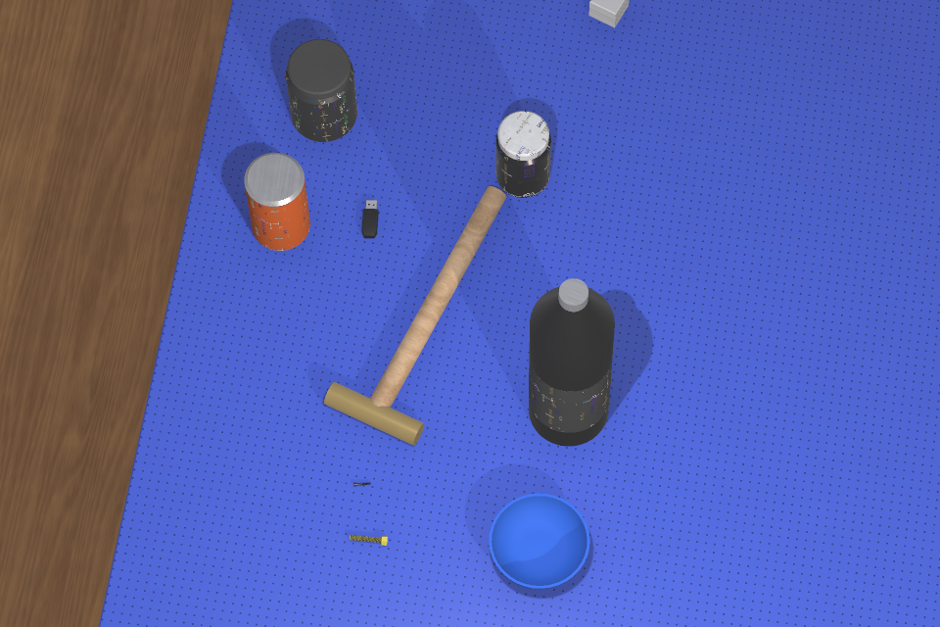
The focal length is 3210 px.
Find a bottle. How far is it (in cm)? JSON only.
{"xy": [570, 363], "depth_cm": 330.3}
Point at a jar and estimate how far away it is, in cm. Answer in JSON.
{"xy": [321, 90], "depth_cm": 356.2}
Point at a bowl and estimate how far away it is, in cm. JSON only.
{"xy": [539, 541], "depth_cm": 346.3}
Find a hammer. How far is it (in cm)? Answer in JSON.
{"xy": [418, 334], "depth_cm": 354.1}
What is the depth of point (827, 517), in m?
3.474
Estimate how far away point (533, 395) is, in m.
3.443
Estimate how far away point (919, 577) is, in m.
3.445
